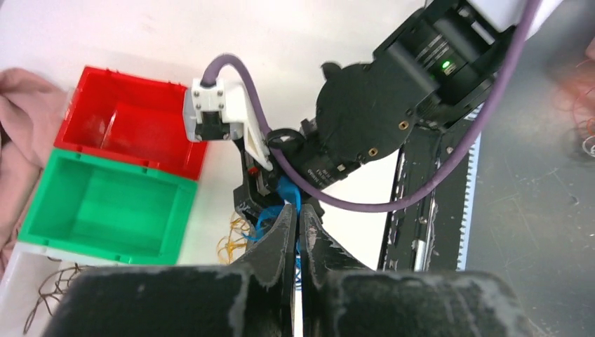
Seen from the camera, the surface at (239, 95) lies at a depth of 21.2 cm.
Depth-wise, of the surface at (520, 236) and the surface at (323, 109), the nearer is the surface at (323, 109).
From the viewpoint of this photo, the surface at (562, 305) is 46.7 cm away.
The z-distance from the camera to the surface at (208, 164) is 47.6 cm.
